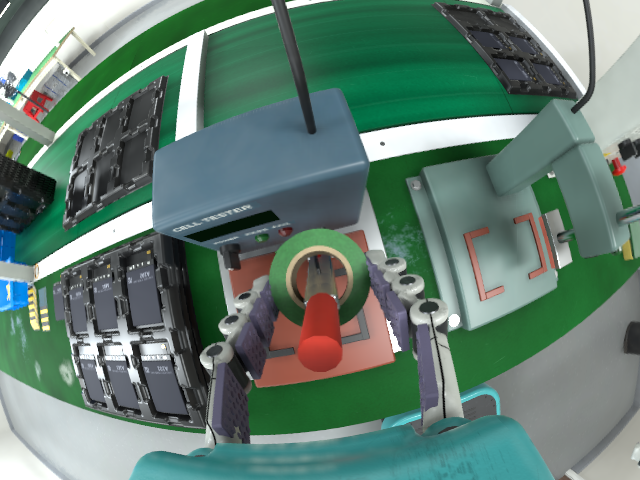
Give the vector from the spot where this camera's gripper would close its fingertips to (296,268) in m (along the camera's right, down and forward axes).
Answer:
(-0.016, -0.012, 0.016)

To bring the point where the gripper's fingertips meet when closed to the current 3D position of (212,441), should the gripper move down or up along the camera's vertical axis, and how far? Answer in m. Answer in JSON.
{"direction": "down", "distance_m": 0.031}

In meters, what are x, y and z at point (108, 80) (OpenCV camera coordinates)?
(-0.616, -0.465, 0.439)

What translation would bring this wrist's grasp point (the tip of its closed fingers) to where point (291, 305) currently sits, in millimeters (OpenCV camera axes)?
(-18, 9, 1)

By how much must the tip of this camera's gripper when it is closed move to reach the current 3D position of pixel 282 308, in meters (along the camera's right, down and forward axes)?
(-0.024, 0.011, 0.001)

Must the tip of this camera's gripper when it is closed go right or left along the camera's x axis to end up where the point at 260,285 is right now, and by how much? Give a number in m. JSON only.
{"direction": "left", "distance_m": 0.037}

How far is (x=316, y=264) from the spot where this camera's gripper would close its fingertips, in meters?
0.03

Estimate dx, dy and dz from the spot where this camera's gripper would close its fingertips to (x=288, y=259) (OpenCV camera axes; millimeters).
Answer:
(-20, -19, 6)

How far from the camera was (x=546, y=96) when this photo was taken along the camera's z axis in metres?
0.30

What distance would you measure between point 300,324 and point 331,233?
0.06m

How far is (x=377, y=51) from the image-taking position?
341mm

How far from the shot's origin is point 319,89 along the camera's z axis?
334 millimetres

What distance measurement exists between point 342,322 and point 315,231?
0.06 metres

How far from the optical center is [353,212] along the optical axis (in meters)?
0.23

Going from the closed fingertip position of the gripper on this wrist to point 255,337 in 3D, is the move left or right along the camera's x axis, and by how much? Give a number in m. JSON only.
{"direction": "left", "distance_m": 0.031}

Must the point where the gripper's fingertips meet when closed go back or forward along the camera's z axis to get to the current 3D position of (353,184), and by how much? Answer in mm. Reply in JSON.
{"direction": "forward", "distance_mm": 21}

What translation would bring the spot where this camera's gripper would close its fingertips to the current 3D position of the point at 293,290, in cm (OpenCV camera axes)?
(-1.7, 0.0, 0.4)

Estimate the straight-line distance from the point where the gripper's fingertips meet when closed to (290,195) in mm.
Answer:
64

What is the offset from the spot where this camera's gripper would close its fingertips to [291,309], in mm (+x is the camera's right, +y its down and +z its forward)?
(-18, 11, 1)

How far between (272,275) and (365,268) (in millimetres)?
57
